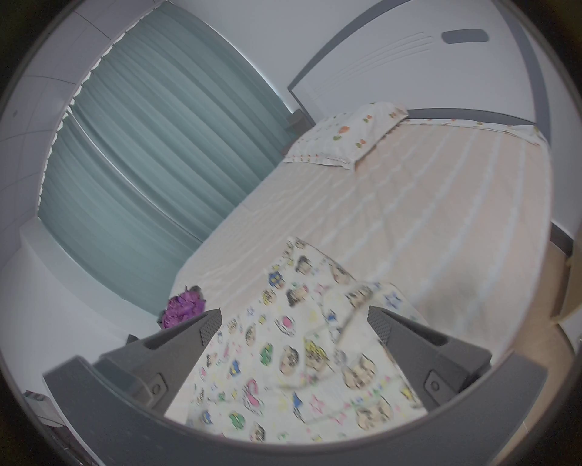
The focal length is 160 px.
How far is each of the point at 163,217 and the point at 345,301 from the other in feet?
5.985

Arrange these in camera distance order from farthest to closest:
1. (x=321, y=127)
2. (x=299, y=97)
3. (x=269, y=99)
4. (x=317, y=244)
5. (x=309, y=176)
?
(x=269, y=99), (x=299, y=97), (x=321, y=127), (x=309, y=176), (x=317, y=244)

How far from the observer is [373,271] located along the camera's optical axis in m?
0.253

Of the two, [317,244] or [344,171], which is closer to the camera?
[317,244]

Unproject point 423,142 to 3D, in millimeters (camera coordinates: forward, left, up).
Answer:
(339, -399, 274)

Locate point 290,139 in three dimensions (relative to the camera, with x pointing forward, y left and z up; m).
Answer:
(1.513, -0.002, 0.998)

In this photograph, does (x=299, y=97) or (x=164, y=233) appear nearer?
(x=299, y=97)

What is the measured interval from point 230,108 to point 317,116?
0.819 m

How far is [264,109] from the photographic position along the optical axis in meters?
1.286

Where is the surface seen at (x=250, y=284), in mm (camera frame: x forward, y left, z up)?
(464, 124, -156)

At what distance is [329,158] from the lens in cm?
58.0

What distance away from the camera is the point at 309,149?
0.746 meters

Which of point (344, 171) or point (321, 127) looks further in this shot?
point (321, 127)

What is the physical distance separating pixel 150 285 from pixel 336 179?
2.427 meters

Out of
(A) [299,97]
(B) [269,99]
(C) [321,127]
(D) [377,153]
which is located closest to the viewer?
(D) [377,153]

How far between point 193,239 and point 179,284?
58.7 centimetres

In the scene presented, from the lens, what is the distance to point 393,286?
21.4cm

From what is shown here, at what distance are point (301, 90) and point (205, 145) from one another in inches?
38.12

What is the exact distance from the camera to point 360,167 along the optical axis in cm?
46.7

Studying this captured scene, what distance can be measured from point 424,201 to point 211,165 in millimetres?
1605

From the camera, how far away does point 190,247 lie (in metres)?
1.577

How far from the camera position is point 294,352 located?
0.245m

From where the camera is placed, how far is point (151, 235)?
1.365 metres
